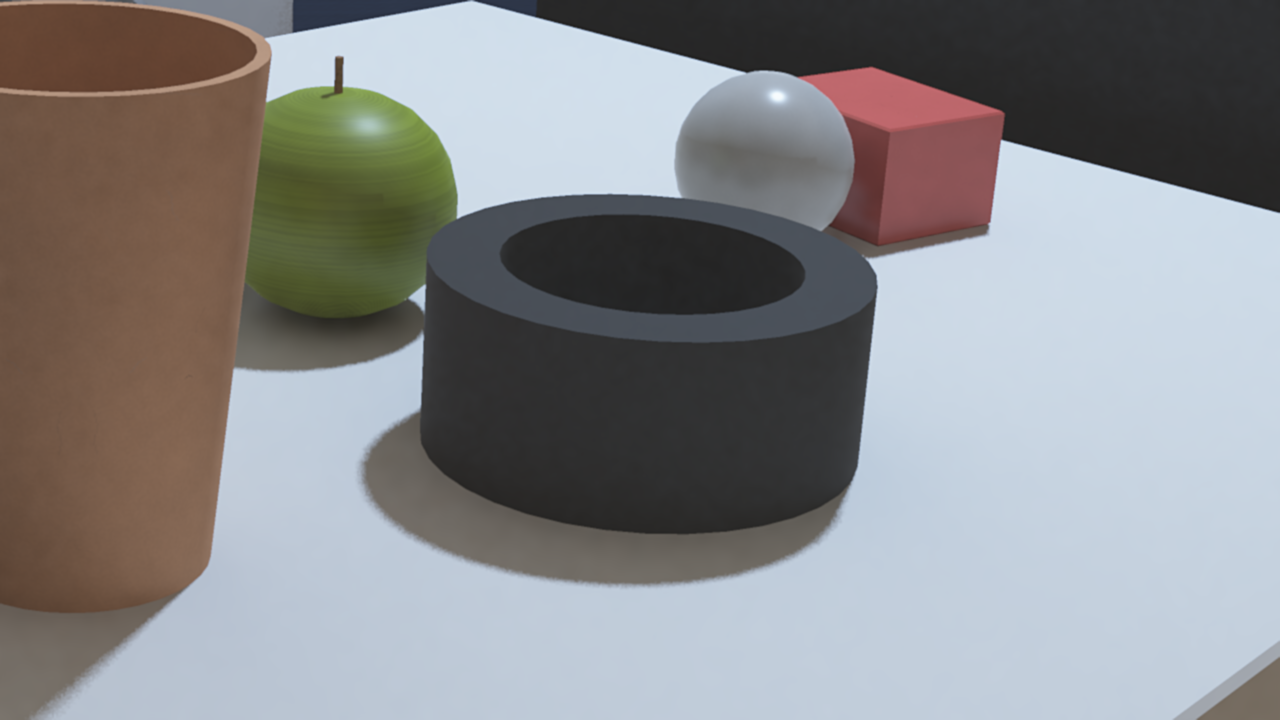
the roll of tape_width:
108 millimetres
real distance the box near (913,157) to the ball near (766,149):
66 millimetres
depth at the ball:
720 millimetres
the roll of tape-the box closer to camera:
the roll of tape
